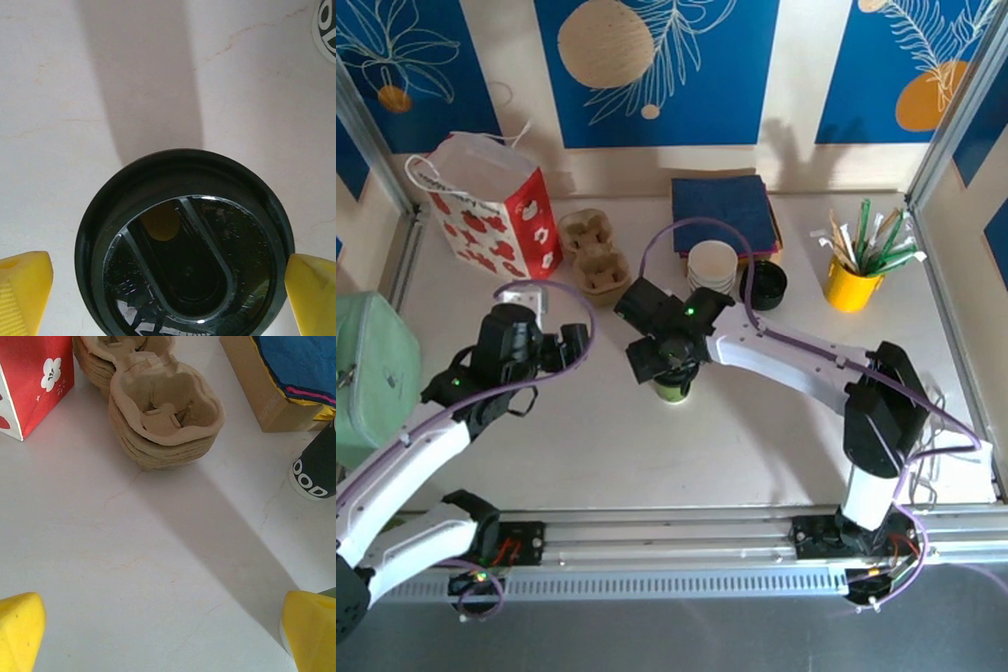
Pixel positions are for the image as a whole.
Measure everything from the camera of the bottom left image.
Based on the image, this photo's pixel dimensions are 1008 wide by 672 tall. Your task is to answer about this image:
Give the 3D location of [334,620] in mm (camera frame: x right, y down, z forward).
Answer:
(42, 29, 70)

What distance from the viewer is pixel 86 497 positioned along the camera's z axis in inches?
11.32

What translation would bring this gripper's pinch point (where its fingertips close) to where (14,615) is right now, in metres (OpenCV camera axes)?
(-0.042, -0.003, -0.018)

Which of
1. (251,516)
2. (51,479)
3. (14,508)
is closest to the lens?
(14,508)

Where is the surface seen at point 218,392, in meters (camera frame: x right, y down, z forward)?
(0.076, -0.166, 0.412)

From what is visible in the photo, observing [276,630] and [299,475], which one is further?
[299,475]

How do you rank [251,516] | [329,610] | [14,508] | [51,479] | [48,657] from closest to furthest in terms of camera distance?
[329,610], [48,657], [14,508], [51,479], [251,516]

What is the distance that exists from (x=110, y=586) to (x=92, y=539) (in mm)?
48

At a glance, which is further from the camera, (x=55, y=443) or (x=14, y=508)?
(x=55, y=443)

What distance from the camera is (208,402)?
0.28 m

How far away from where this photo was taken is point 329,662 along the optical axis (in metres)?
0.07

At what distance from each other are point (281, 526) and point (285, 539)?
0.055ft

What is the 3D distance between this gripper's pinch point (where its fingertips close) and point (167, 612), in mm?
178

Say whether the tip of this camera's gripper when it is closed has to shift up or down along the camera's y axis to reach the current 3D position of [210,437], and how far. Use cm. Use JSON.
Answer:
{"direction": "up", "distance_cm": 10.0}

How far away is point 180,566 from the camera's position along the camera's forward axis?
0.28 metres

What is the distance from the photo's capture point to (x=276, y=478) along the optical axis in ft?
1.20

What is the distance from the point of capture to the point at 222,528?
31.3 cm

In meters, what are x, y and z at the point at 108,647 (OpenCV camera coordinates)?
(-0.051, 0.124, 0.233)

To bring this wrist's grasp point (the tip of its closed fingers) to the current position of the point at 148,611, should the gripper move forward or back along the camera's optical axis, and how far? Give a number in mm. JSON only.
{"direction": "forward", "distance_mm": 161}

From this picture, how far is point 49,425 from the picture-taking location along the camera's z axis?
1.032 ft

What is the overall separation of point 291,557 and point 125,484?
0.678 ft

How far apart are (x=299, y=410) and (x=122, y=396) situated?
242 millimetres

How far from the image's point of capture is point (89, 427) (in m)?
0.33

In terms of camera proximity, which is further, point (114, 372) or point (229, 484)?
point (229, 484)

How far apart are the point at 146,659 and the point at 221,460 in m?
0.24

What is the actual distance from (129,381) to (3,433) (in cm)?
15.1

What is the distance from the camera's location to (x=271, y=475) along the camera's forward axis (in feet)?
1.20
